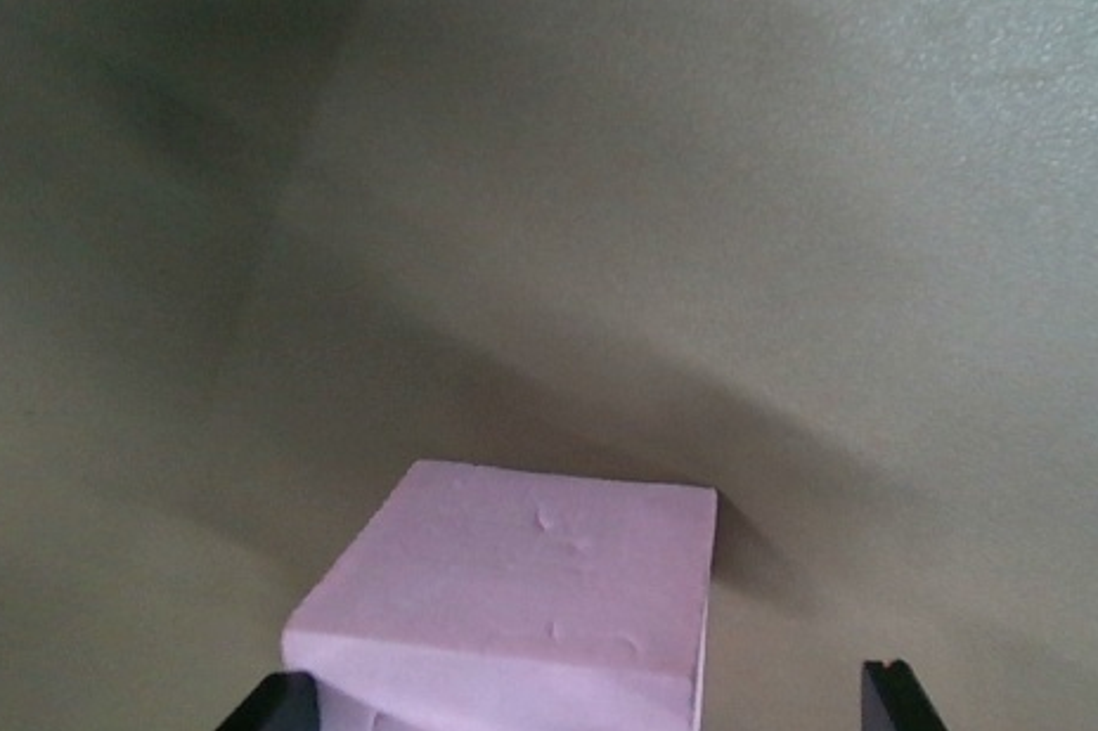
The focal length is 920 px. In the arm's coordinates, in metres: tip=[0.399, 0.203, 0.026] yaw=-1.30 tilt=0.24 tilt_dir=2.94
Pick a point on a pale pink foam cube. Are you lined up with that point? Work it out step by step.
Pale pink foam cube: at (509, 696)
Spot straight below the gripper: (593, 675)
Error right in the image ≈ -0.008 m
Error up in the image ≈ 0.017 m, after correcting for the viewing angle (in raw pixels, the point is below the landing spot)
Image right, in the arm's axes = (cos(yaw), sin(yaw)) = (cos(-1.30), sin(-1.30)) = (0.267, -0.964)
Image up, in the arm's axes = (-sin(yaw), cos(yaw)) = (0.964, 0.267)
Move = error right * image right + error up * image up = -0.008 * (0.267, -0.964) + 0.017 * (0.964, 0.267) = (0.014, 0.012) m
New position = tip + move = (0.399, 0.203) + (0.014, 0.012) = (0.413, 0.215) m
Distance to move = sqrt(0.014^2 + 0.012^2) = 0.018 m
Lined up (within 0.02 m)? 0.018 < 0.02, so yes
